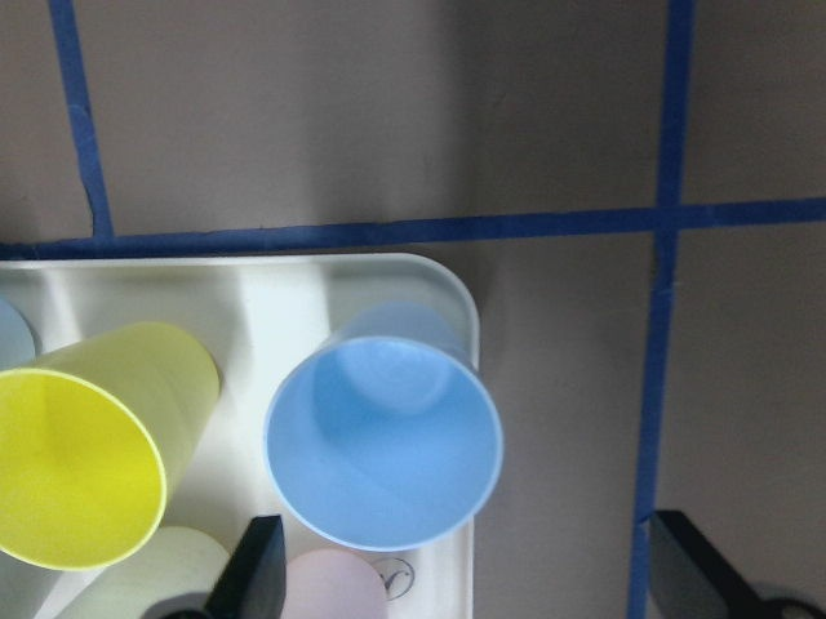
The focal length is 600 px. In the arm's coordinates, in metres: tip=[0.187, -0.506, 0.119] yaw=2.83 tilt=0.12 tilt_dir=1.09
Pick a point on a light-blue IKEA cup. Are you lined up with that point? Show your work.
Light-blue IKEA cup: at (382, 432)
Where the gripper would land: (451, 389)
Offset right in the picture ≈ -0.031 m
Offset up in the picture ≈ -0.016 m
Picture right, in the arm's axes = (cos(yaw), sin(yaw)) = (cos(2.83), sin(2.83)) = (-0.952, 0.307)
Picture up, in the arm's axes = (-sin(yaw), cos(yaw)) = (-0.307, -0.952)
Move = offset right · picture right + offset up · picture up = -0.031 · (-0.952, 0.307) + (-0.016) · (-0.307, -0.952) = (0.034, 0.006) m
New position = tip + move = (0.187, -0.506) + (0.034, 0.006) = (0.221, -0.500) m
Length of the move = √(0.034² + 0.006²) = 0.035 m
Lined up (within 0.02 m)? 0.035 ≥ 0.02, so no
